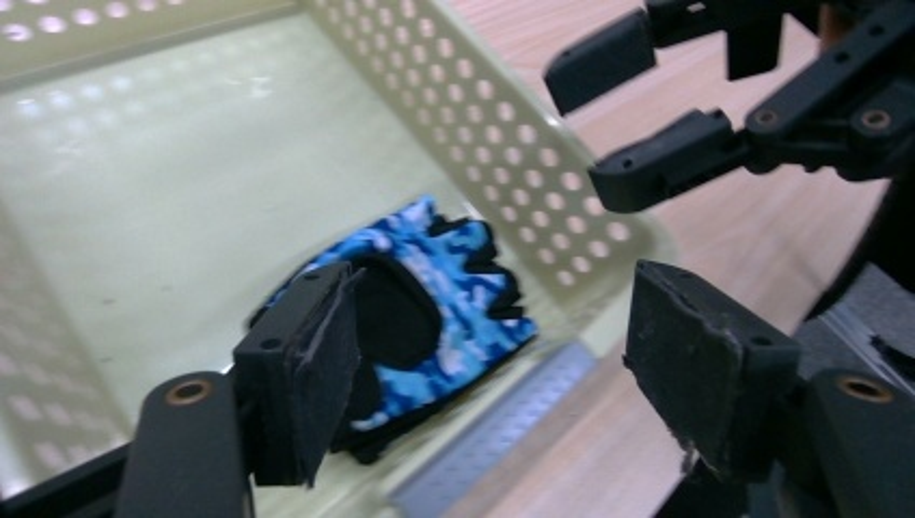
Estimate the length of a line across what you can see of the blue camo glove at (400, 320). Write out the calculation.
Physical size ≈ 8.2 cm
Endpoints: (348, 236), (448, 397)
Size in the image = √((448 - 348)² + (397 - 236)²) = 190 px
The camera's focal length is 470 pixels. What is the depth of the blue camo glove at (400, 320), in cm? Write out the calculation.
Depth = focal length · physical size / size in the image = 470 · 8.2 / 190 = 20.3 cm
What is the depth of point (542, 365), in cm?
15.5
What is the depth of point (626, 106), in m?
0.353
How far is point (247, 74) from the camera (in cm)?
27.5
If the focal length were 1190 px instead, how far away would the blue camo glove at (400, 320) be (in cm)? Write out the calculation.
Depth = focal length · physical size / size in the image = 1190 · 8.2 / 190 = 51.4 cm
